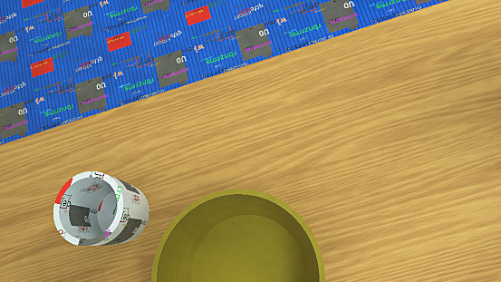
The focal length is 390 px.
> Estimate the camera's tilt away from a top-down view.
approx. 18°
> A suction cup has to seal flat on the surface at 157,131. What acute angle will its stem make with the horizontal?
approx. 90°
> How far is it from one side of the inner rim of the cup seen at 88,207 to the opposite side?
approx. 4.7 cm
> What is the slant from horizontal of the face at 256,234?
approx. 0°
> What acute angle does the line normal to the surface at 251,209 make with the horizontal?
approx. 25°
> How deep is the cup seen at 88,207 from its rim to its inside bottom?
approx. 4.9 cm
